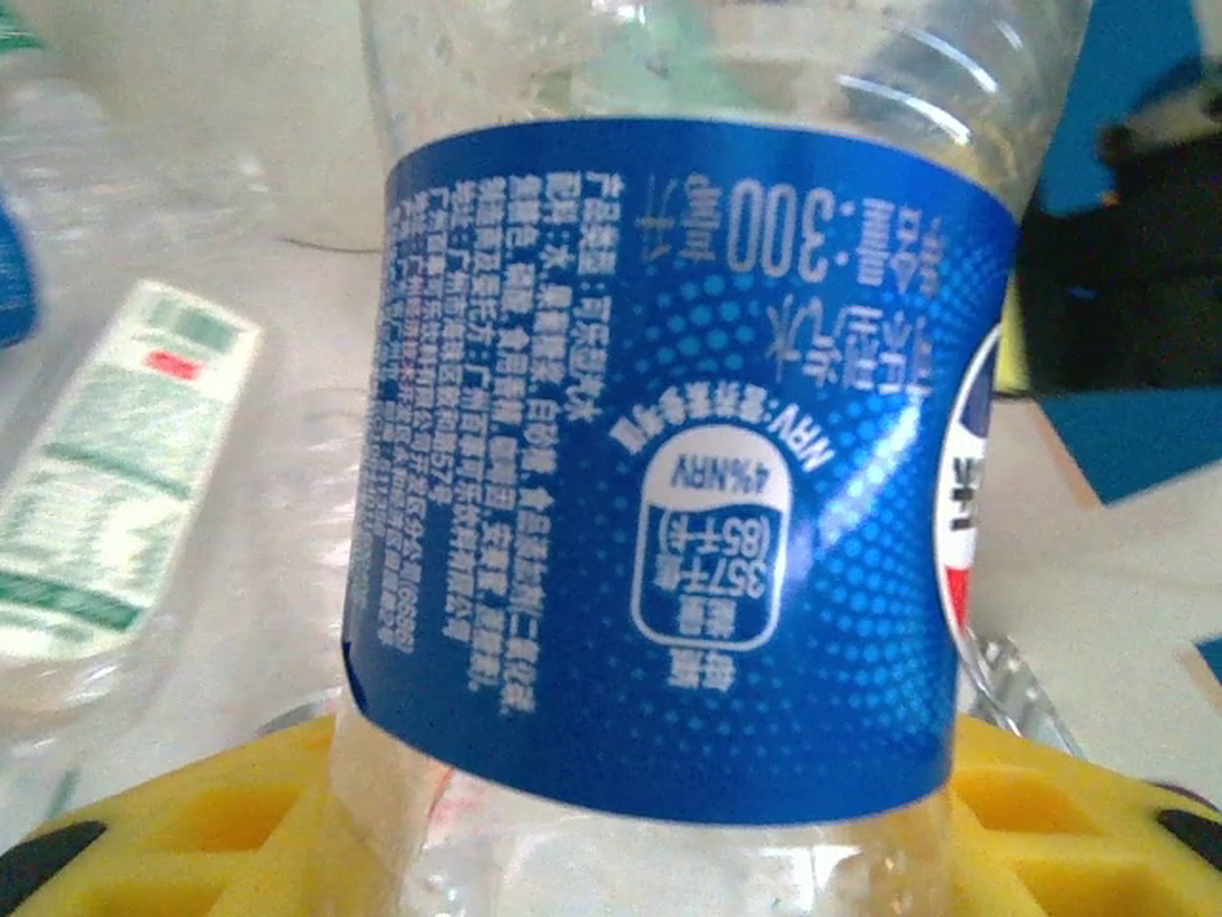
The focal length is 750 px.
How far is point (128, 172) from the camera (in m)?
0.28
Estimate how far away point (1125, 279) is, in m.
0.17
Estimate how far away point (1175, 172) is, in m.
0.17
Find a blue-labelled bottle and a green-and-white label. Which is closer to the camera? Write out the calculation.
Blue-labelled bottle: at (701, 234), depth ≈ 5.5 cm
Green-and-white label: at (100, 501), depth ≈ 19.5 cm
Compare the depths: 5.5 < 19.5
Answer: blue-labelled bottle
